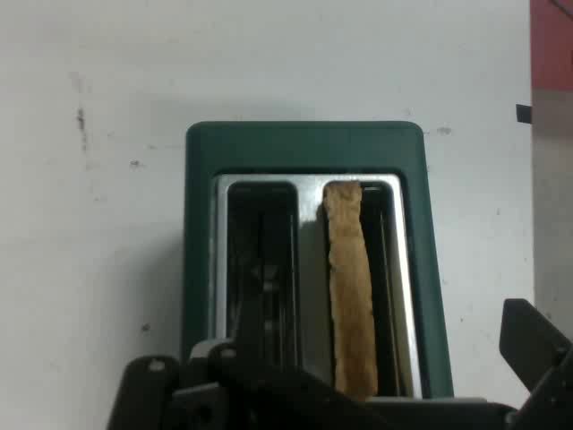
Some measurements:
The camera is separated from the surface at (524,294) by 425 mm.
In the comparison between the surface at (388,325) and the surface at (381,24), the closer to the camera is the surface at (388,325).
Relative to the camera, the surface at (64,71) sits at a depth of 467 mm.
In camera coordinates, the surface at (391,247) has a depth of 270 mm.
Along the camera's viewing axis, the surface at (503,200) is 449 mm out.
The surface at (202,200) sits 269 mm from the camera.
